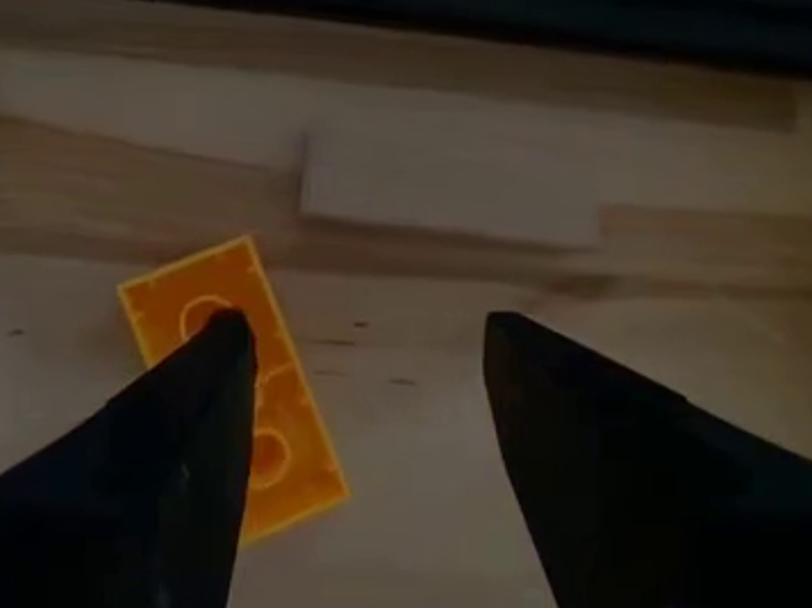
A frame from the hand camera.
> Suppose the pale wooden block at [449, 190] is dragged straight away from the orange brick at [296, 438]. Which way does it move in the camera's view, right or left?
Right
> Turn the image a quarter turn counterclockwise. Which of the orange brick at [296, 438] or the pale wooden block at [449, 190] would then be further left?
The pale wooden block
> If this photo were mirrored horizontally, which would appear on the right, the pale wooden block at [449, 190] or the orange brick at [296, 438]?
The orange brick
